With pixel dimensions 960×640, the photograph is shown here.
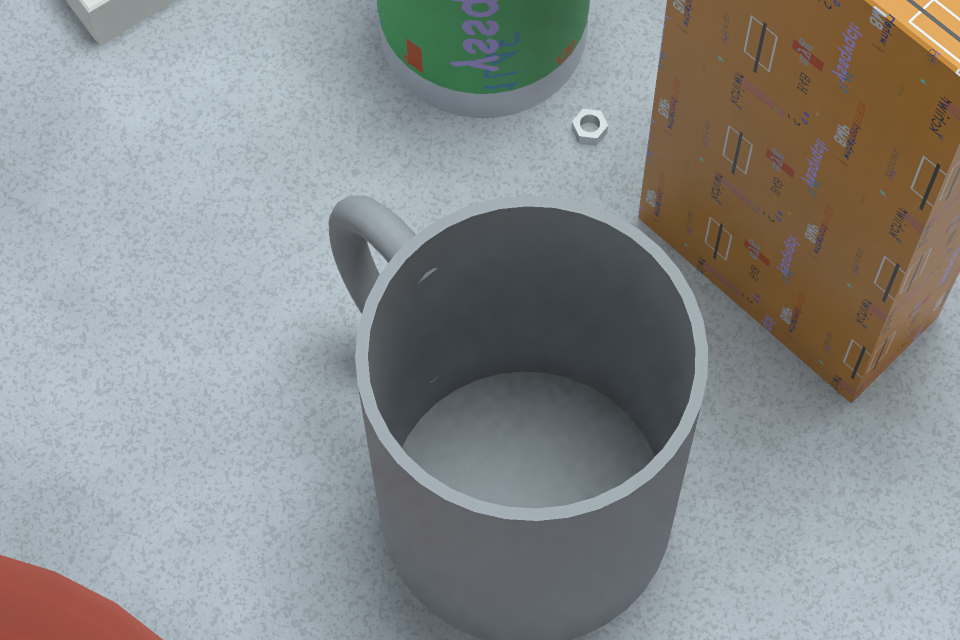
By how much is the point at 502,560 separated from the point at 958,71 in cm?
16.0

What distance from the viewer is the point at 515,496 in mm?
593

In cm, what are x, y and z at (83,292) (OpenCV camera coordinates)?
(-11.8, -0.8, 62.5)

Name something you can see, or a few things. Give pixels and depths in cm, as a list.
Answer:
- mug (522,406): 60.4 cm

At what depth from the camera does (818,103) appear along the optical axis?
499 mm

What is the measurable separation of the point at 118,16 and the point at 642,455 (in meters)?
0.214

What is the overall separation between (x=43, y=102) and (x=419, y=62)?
12.0cm

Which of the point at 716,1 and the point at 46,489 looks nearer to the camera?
the point at 716,1

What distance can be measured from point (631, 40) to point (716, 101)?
0.124 m

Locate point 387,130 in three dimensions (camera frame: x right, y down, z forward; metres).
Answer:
(-0.029, -0.058, 0.646)

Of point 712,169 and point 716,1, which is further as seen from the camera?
point 712,169

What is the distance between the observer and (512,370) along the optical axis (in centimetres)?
60.7

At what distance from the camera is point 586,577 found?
529 millimetres

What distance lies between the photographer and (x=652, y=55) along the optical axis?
0.656 meters

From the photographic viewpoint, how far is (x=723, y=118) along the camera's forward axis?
54.3 cm

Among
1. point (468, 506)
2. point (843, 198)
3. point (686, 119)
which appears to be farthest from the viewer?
point (686, 119)

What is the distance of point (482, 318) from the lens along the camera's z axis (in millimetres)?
569

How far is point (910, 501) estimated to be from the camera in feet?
1.955
